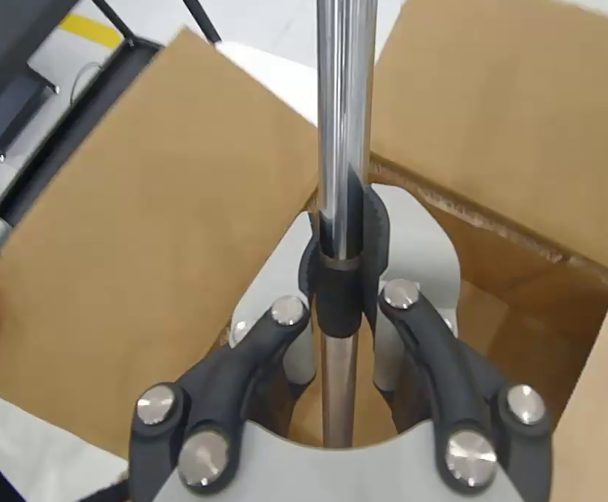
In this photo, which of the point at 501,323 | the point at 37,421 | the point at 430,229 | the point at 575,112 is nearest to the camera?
the point at 430,229

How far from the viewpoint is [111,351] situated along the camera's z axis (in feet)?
0.696

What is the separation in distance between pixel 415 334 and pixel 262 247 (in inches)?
5.89

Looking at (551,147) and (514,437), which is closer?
(514,437)

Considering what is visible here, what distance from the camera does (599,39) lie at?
15.7 cm

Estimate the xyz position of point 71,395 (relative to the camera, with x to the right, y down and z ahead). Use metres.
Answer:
(-0.119, 0.074, 0.209)

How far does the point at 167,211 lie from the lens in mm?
211

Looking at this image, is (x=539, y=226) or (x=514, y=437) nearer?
(x=514, y=437)

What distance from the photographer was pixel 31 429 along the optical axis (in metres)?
0.435

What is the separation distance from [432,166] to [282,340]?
0.539 ft

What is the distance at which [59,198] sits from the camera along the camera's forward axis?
0.206 m

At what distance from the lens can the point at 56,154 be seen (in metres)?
0.852

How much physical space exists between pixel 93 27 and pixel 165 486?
2012 mm

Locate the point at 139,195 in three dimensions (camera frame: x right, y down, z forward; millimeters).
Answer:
(-91, -28, 210)

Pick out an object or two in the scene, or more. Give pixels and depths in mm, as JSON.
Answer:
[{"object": "metal rod", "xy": [345, 87], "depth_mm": 95}]

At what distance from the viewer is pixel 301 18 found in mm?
1306

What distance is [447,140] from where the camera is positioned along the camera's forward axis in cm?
20.5

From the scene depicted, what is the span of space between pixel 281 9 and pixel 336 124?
1.546 metres
